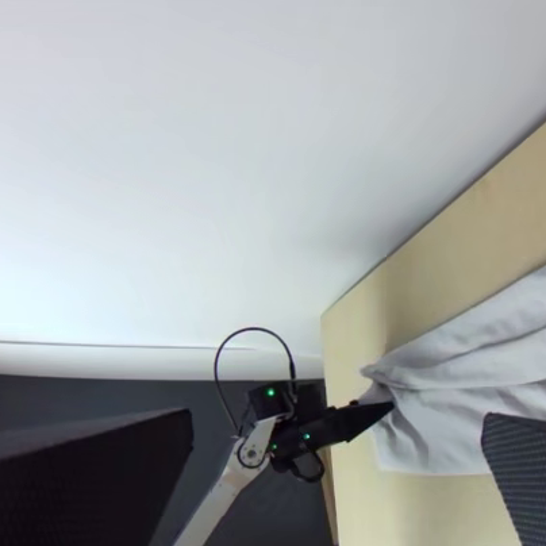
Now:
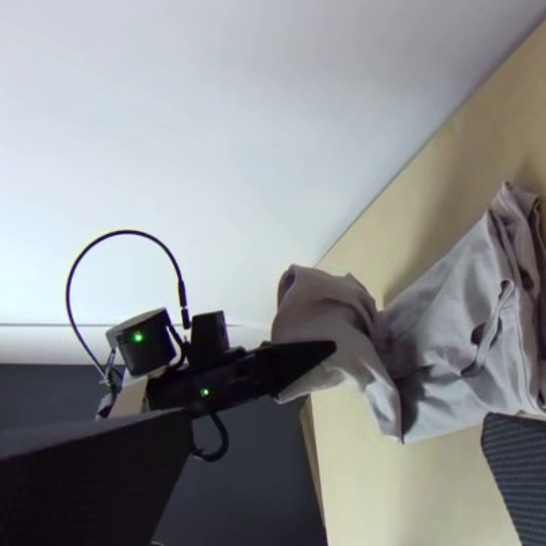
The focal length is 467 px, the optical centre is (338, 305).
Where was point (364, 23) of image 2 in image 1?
[401, 76]
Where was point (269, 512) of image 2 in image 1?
[280, 527]
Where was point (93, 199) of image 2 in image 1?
[114, 234]
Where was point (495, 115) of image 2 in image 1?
[531, 175]
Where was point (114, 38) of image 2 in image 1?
[136, 84]
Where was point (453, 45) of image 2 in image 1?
[491, 98]
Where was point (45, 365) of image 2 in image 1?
[58, 378]
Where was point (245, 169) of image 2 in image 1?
[270, 211]
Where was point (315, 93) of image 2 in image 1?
[346, 143]
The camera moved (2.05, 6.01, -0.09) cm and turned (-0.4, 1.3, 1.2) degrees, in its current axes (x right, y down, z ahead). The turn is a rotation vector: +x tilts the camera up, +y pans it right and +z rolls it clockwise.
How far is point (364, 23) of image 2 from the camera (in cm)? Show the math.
Match in image 1: (401, 76)
Lens distortion: too large to triangulate
Depth ≈ 40.7 cm
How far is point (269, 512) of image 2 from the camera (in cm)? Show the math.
Match in image 1: (280, 527)
Lens distortion: too large to triangulate
Depth ≈ 178.0 cm
